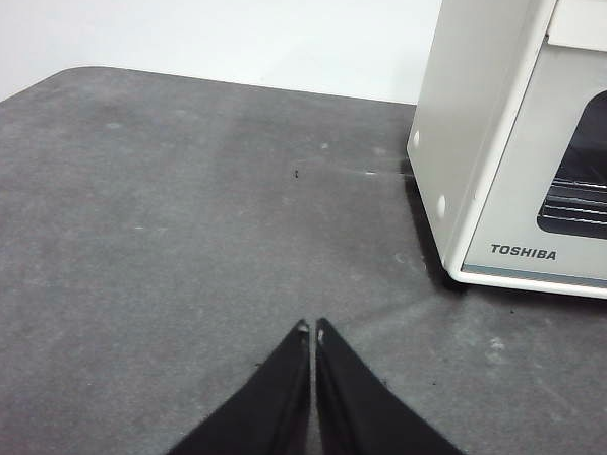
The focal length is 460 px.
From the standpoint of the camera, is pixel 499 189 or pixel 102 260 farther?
pixel 102 260

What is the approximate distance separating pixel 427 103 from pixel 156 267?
25.7 cm

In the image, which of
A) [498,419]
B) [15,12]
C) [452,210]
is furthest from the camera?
[15,12]

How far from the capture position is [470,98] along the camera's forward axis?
0.284m

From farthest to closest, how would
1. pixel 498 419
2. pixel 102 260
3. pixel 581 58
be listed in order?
pixel 102 260
pixel 498 419
pixel 581 58

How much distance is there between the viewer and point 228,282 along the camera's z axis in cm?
31.6

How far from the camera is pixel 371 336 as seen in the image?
11.25 inches

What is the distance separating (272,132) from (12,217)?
28.4 cm

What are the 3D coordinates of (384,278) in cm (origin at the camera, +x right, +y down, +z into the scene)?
(5.9, 3.7, 33.4)

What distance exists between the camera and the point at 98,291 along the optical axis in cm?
29.7

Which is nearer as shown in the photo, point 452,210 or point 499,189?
point 499,189

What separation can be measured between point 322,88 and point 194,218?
0.384 meters

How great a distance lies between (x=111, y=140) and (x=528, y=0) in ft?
1.331

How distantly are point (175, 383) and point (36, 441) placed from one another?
65mm

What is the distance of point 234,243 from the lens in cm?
35.3

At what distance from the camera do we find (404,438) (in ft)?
0.227

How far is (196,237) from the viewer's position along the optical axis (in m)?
0.356

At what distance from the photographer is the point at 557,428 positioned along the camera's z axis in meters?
0.244

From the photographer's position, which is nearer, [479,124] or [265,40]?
[479,124]

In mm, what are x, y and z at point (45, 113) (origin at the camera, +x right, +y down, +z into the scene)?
(-290, -129, 527)

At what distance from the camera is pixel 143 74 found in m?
0.683

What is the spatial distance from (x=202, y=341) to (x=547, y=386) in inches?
7.93

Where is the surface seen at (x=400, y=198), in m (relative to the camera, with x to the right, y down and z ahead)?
(0.092, -0.028, 0.437)
